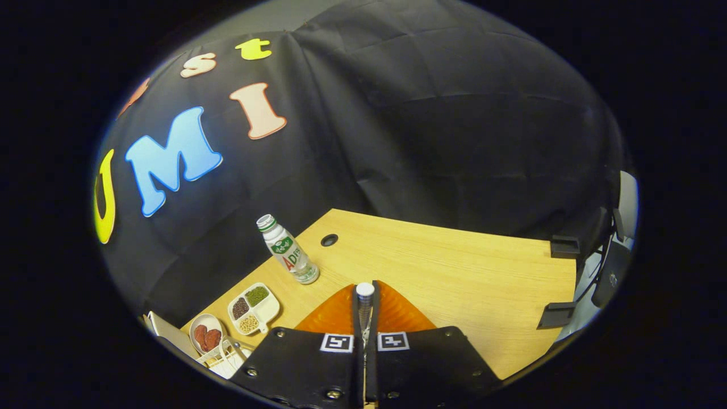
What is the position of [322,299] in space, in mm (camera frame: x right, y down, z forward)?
(-90, 202, 329)

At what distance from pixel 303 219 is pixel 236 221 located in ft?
0.924

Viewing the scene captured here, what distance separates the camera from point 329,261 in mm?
435

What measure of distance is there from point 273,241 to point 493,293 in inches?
15.40

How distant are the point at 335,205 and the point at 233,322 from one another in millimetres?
701

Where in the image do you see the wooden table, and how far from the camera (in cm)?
(455,266), 30.3 cm

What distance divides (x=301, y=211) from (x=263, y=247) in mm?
232

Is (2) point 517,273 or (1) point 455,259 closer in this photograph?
(2) point 517,273

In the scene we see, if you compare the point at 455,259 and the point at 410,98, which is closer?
the point at 455,259

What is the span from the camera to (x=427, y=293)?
27.5cm

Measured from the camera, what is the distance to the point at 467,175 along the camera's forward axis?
62.3cm

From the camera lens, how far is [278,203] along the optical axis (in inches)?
26.02

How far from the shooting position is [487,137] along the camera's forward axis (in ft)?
1.596

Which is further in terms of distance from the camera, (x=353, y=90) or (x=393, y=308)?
(x=353, y=90)

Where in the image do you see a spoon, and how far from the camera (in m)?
(365,293), 0.114 m

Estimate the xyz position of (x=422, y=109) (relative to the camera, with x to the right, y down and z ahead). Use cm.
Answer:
(19.8, -42.3, 55.2)

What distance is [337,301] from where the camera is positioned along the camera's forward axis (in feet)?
0.354

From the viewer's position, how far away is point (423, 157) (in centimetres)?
68.4

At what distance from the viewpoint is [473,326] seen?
186mm
